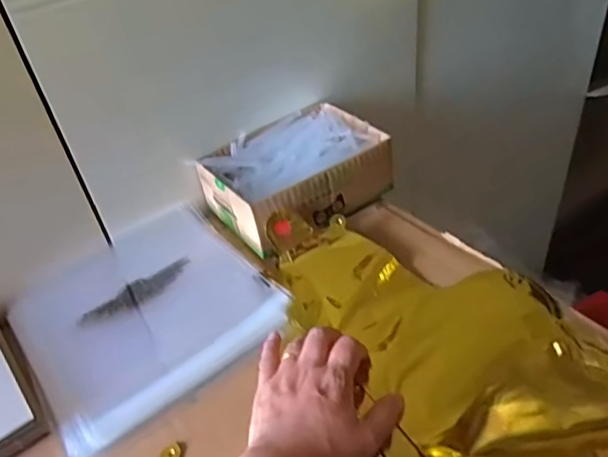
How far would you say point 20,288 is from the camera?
22.83 inches

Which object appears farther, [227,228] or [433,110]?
[433,110]

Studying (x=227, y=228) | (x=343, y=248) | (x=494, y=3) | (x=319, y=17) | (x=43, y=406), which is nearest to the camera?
(x=43, y=406)

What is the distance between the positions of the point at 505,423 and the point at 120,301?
364 millimetres

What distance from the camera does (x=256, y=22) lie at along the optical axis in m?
0.746

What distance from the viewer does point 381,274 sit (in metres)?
0.536

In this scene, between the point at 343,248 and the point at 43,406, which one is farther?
the point at 343,248

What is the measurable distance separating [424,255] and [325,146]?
16.4 centimetres

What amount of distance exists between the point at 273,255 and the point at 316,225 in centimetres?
5.9

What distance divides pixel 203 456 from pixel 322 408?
0.358ft

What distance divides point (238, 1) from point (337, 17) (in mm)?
133

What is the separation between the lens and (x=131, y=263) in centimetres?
65.5

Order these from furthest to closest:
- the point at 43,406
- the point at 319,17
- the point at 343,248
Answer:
1. the point at 319,17
2. the point at 343,248
3. the point at 43,406

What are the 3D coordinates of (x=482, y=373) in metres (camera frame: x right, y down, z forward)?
(0.142, 0.115, 0.443)

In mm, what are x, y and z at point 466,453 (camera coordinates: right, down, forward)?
(114, 158, 390)

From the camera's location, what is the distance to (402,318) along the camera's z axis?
1.630ft

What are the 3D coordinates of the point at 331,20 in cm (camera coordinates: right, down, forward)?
(3.6, -27.6, 73.6)

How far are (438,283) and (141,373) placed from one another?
0.337 meters

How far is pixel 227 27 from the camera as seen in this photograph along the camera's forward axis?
0.745 m

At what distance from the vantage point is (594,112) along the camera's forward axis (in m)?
1.353

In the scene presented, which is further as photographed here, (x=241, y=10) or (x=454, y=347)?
(x=241, y=10)

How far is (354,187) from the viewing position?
1.967 feet

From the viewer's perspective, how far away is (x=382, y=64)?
735mm
